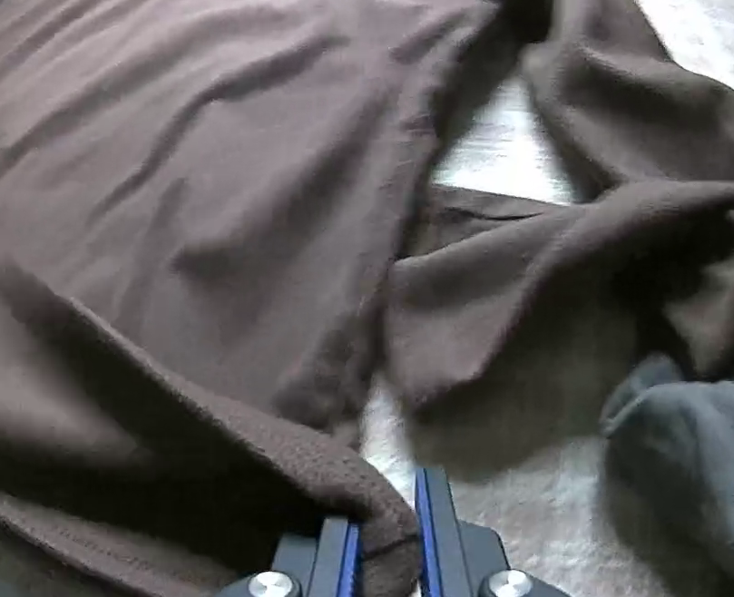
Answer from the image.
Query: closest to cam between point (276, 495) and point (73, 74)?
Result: point (276, 495)
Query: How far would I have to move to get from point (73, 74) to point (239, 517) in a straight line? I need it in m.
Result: 0.266
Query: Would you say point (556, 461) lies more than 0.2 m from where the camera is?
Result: No.
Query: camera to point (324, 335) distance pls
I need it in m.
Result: 0.171
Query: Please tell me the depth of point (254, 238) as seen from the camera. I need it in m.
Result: 0.195
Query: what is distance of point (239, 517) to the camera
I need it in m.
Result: 0.142
